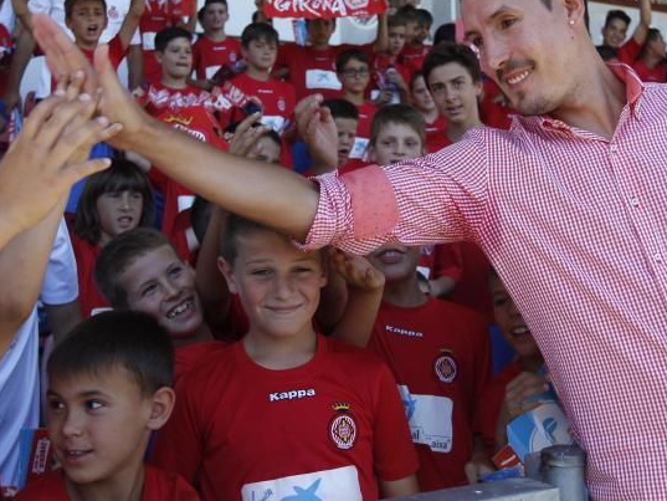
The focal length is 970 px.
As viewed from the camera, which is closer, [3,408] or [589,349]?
[589,349]

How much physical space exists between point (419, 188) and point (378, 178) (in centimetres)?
8

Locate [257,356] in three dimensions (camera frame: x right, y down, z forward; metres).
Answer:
(-0.17, 0.23, 2.18)

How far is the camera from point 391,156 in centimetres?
385

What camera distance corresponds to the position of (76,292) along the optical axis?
318cm

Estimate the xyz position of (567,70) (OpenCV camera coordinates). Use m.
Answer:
(0.42, -0.33, 1.73)

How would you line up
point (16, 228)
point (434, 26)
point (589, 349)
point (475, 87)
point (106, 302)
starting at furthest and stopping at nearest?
1. point (434, 26)
2. point (475, 87)
3. point (106, 302)
4. point (589, 349)
5. point (16, 228)

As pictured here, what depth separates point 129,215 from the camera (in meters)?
3.70

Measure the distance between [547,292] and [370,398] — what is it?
63cm

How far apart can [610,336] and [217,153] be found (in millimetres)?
711

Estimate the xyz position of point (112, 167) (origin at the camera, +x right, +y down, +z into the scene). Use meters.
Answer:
(-0.86, -0.33, 3.85)

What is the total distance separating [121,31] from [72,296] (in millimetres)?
2833

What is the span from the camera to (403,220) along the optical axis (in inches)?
66.1

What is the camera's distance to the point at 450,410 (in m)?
2.67

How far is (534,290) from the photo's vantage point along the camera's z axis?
5.51 ft

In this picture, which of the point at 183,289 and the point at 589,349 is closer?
the point at 589,349

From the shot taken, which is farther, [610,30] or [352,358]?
[610,30]

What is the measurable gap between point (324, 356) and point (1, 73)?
17.1 ft

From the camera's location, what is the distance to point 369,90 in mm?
7629

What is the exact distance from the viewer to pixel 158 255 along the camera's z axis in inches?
107

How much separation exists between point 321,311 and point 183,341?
480 millimetres

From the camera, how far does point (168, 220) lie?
4417 mm

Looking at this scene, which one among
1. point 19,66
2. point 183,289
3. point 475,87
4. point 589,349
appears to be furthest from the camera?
point 19,66
